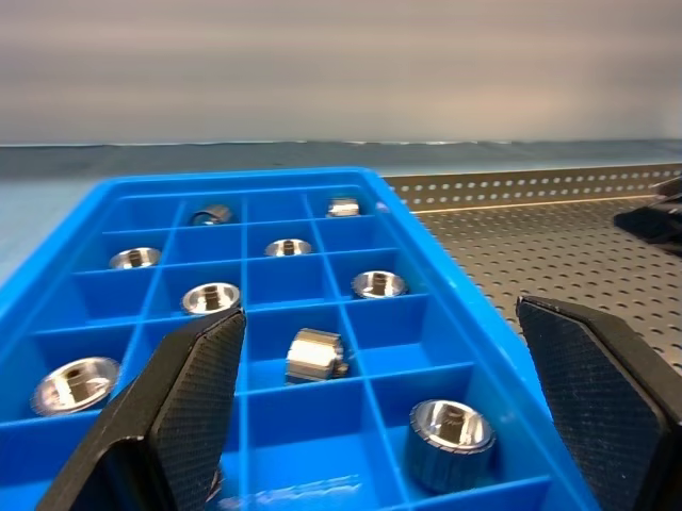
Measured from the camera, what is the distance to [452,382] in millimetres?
184

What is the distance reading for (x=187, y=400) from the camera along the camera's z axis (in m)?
0.069

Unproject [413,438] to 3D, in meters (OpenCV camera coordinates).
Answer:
(0.028, 0.071, 0.164)

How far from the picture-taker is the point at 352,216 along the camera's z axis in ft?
0.983

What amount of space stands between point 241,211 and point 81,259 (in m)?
0.116

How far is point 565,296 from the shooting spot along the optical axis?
0.314m

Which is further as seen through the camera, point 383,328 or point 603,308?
point 603,308

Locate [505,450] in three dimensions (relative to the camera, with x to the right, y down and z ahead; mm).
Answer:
(62, 74, 159)

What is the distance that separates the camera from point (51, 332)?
7.57 inches

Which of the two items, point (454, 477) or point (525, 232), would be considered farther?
point (525, 232)

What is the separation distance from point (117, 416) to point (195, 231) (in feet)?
0.754

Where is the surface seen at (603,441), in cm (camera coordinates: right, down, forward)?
(4.5, 3.2, 7.1)

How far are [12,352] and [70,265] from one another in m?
0.071

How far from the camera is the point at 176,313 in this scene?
0.247 m

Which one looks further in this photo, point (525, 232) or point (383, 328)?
point (525, 232)

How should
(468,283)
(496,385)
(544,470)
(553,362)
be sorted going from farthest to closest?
(468,283) > (496,385) > (544,470) > (553,362)

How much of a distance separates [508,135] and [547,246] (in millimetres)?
340

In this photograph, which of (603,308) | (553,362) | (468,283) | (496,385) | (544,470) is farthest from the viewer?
(603,308)

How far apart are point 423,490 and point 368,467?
0.024 m

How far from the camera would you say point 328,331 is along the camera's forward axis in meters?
0.224

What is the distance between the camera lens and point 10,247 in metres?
0.341

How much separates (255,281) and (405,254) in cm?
9.2

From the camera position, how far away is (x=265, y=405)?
172 millimetres
